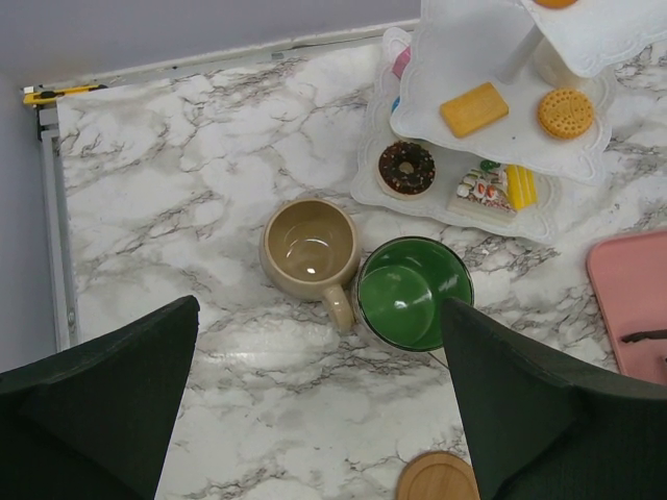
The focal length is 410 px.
Which side of the beige mug @ [309, 249] is the cookie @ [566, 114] not on, left or right?
1. left
2. right
1. left

If y coordinates were measured upward from the bottom edge of the photo, which of the beige mug @ [309, 249] or the donut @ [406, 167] would have the smaller y?
1. the beige mug
2. the donut
1. the beige mug

Interpolating halfway from the green-inside mug @ [406, 278] toward the cookie, is the new point to the right or left of where you started?
1. right
2. left
1. right

If this photo were flipped horizontally, would the green-inside mug @ [406, 278] appear on the right or left side of the gripper?
1. right
2. left
2. left

Viewed upside down, would the donut look lower in the photo than the beige mug @ [309, 249]?
1. no
2. yes
2. yes

